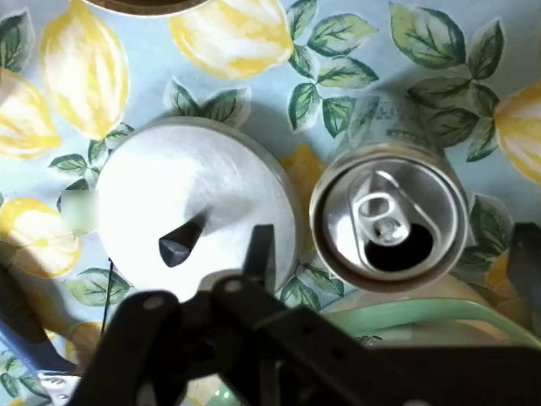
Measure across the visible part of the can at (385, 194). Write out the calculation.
Physical size ≈ 5.8 cm
Opposite edges: (328, 167), (467, 233)
Apparent size = √((467 − 328)² + (233 − 167)²) = 154 px
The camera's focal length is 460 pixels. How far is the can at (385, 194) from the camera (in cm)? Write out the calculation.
Depth = focal length × physical size / apparent size = 460 × 5.8 / 154 = 17.3 cm
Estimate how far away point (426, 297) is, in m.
0.255
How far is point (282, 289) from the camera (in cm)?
35.0
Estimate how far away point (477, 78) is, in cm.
27.8
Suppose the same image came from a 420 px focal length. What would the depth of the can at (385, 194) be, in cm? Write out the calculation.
Depth = focal length × physical size / apparent size = 420 × 5.8 / 154 = 15.8 cm
